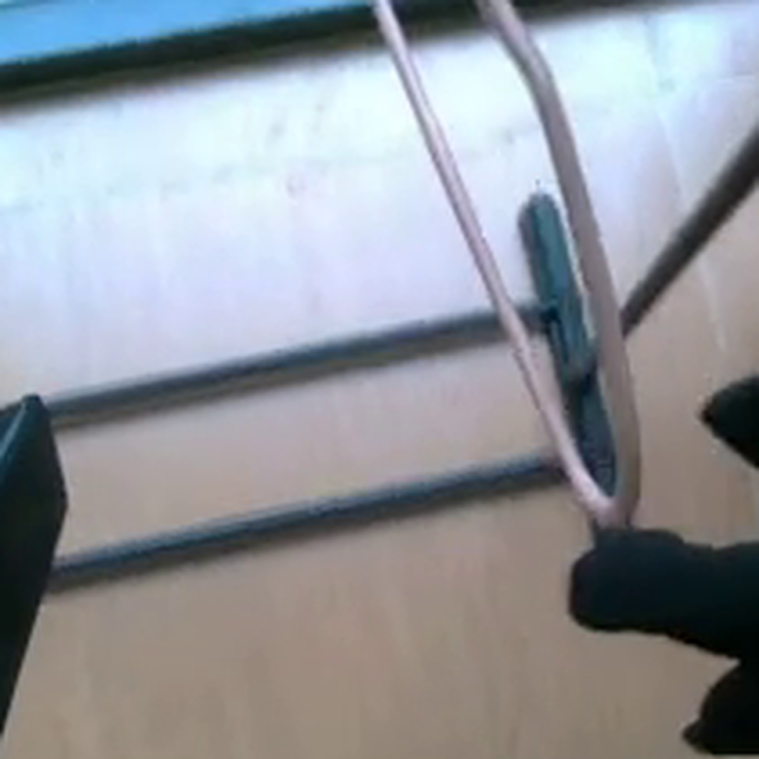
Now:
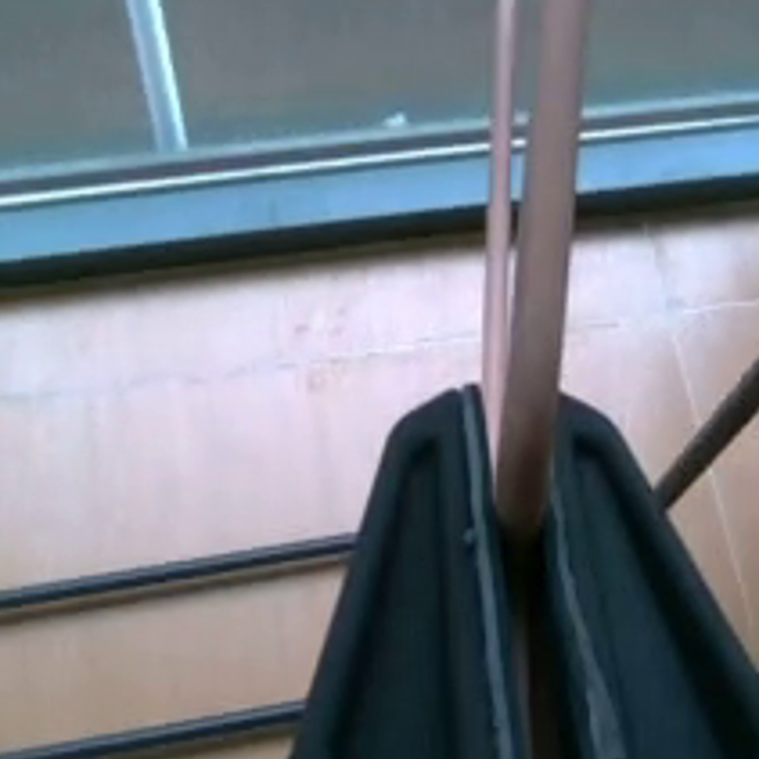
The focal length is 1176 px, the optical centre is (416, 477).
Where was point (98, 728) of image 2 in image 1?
[99, 541]
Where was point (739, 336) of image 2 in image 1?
[735, 119]
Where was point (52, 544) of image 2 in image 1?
[39, 363]
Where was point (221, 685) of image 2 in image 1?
[215, 496]
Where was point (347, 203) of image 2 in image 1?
out of view
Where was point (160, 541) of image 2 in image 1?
[146, 355]
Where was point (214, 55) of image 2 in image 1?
out of view
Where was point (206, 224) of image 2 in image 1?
[173, 19]
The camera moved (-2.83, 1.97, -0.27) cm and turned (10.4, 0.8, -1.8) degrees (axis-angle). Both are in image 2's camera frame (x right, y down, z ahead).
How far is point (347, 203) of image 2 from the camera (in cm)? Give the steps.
In image 1: out of view, so can't triangulate
Depth by eye ≈ 128.6 cm
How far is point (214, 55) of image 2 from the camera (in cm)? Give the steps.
In image 1: out of view, so can't triangulate
Depth by eye ≈ 112.5 cm
